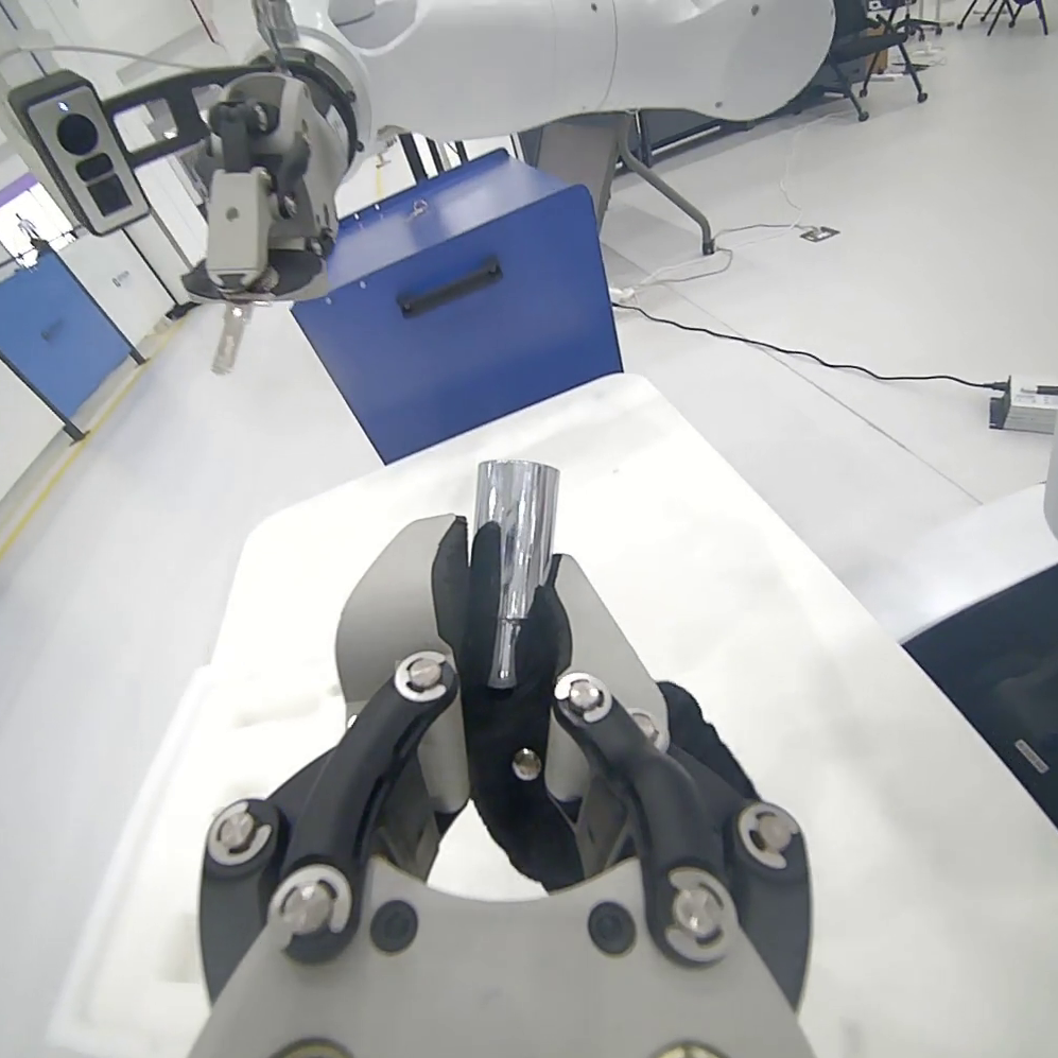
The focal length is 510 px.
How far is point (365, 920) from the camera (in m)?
0.058
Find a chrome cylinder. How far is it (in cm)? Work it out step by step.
Pixel: (518, 522)
Opposite edges: (500, 687), (519, 459)
Size in the image = sqrt((519 - 500)^2 + (687 - 459)^2) = 229 px
Real size ≈ 4.9 cm
Distance from the camera = focal length * real size / size in the image = 510 * 4.9 / 229 = 10.9 cm
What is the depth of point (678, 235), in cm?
253.3
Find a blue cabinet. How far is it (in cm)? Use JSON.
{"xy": [464, 308], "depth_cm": 67.4}
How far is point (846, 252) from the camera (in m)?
1.931
